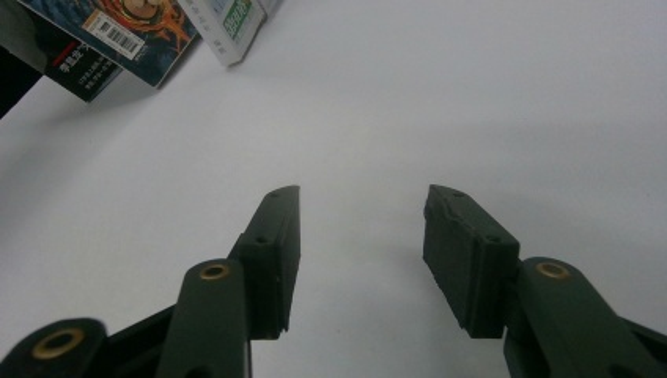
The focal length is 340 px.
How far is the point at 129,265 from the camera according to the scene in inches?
7.57

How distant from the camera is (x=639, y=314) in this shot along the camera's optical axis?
3.81 inches

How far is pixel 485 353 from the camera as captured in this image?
0.106 m

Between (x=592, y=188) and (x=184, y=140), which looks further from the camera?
(x=184, y=140)

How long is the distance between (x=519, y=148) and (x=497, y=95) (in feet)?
0.105

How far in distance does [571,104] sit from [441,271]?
0.334 ft

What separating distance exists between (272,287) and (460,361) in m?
0.071

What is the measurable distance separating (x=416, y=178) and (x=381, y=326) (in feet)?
0.207

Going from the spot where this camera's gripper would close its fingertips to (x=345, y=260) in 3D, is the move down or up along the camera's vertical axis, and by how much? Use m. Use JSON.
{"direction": "down", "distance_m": 0.023}

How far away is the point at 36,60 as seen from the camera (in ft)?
1.035

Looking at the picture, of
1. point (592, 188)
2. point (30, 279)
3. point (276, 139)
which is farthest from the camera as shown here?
point (30, 279)

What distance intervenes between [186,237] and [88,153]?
0.172 metres

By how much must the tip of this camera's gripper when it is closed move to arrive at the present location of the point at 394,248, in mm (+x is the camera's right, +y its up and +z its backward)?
(15, -17, -24)

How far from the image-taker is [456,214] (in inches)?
3.25

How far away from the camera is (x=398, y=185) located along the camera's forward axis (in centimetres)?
15.1

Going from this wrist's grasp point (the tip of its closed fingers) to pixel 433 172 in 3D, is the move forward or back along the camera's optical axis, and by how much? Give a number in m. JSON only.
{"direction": "forward", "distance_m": 0.035}

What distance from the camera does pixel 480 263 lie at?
0.071 m

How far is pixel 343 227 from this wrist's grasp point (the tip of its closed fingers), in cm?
4.0

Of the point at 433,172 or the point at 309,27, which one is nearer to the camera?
the point at 433,172

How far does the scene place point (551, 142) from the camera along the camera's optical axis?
134mm

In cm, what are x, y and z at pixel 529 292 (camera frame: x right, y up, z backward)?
(3.7, -1.9, -6.4)

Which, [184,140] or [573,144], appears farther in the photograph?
[184,140]

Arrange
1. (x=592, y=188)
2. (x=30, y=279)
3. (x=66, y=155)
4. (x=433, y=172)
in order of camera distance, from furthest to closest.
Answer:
(x=66, y=155) → (x=30, y=279) → (x=433, y=172) → (x=592, y=188)

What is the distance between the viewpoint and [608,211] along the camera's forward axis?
114 mm

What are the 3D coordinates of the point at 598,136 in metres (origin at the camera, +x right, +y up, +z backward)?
(0.100, 0.020, -0.128)

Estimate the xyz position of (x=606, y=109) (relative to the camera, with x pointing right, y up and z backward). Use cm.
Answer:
(10.7, 3.1, -13.2)

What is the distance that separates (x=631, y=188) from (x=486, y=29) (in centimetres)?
10.9
